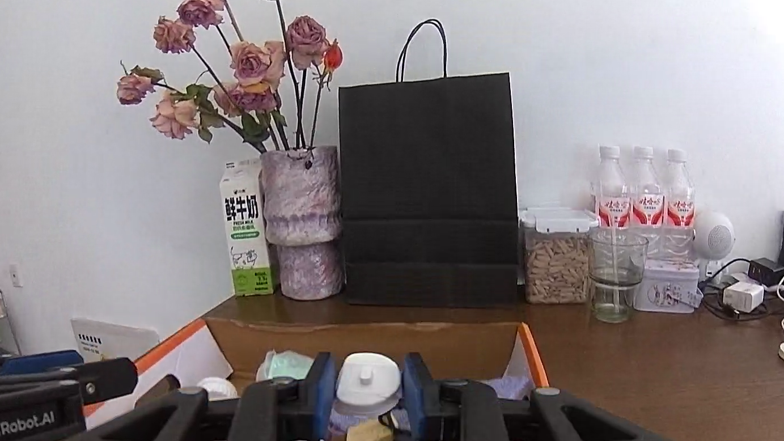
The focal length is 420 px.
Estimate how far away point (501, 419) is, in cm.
7.7
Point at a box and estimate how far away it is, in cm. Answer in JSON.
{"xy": [668, 289], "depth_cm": 49.4}
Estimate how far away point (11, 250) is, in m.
1.164
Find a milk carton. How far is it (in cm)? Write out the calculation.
Position in the image: (253, 266)
Edges: (237, 161), (257, 293)
Size in pixels = √((257 − 237)² + (293 − 161)²) = 134 px
True size ≈ 23.9 cm
Distance from the camera = focal length × true size ÷ size in pixels = 420 × 23.9 ÷ 134 = 74.9 cm
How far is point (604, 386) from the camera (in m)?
0.367
